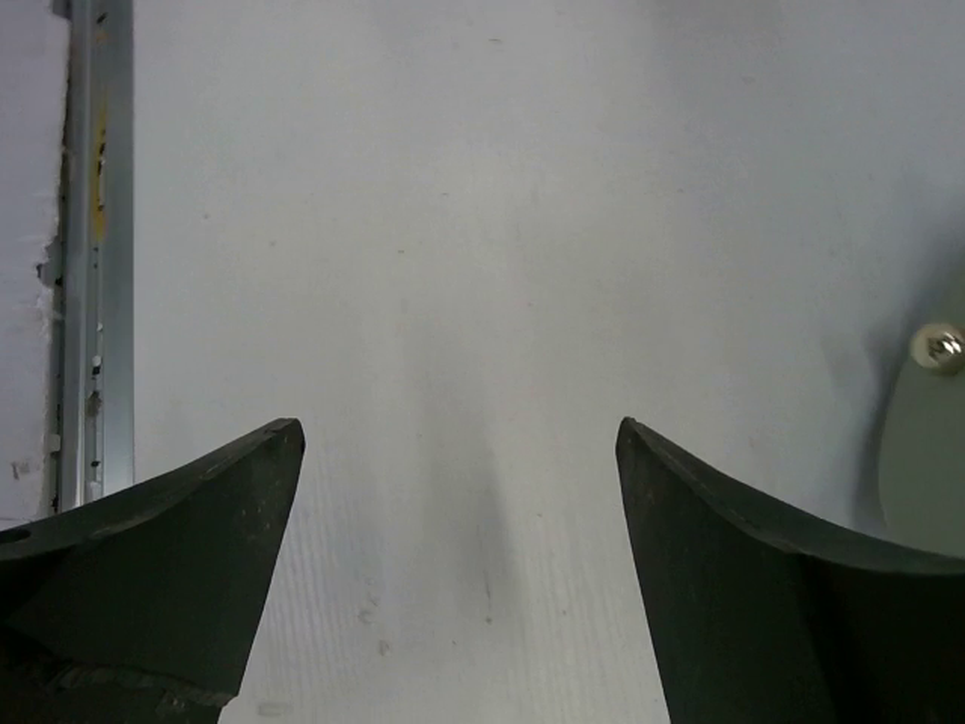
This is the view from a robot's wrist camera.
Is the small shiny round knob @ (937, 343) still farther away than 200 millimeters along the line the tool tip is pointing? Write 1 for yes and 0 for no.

0

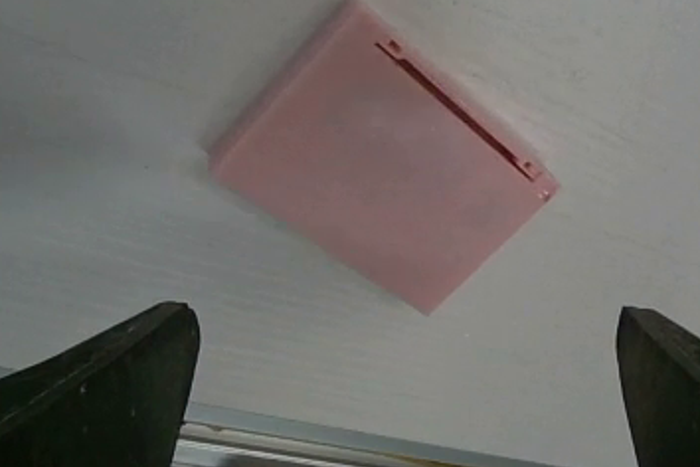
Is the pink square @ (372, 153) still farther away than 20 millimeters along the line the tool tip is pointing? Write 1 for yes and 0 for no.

1

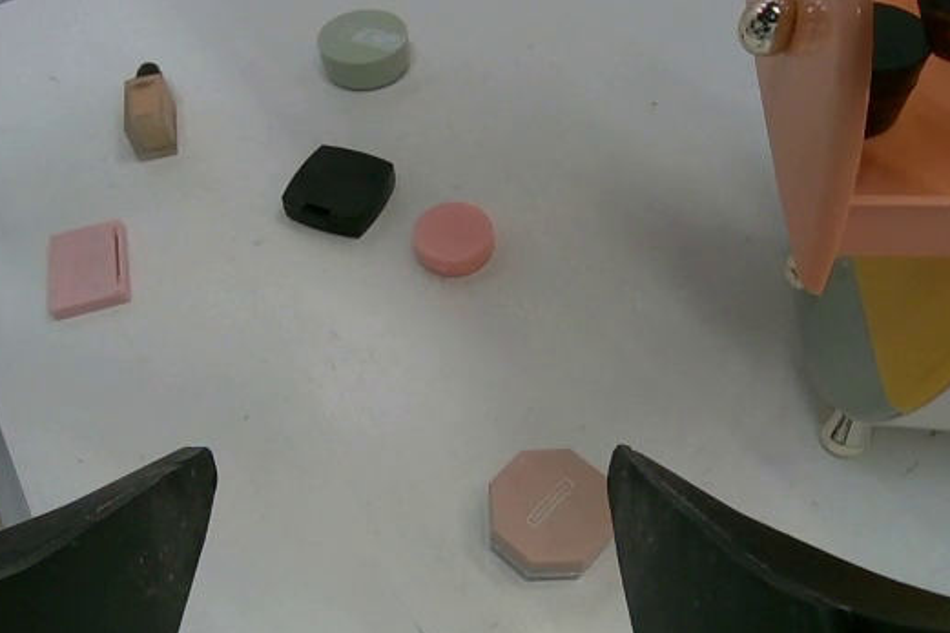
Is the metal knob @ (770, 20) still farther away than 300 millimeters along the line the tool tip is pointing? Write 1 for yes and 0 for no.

0

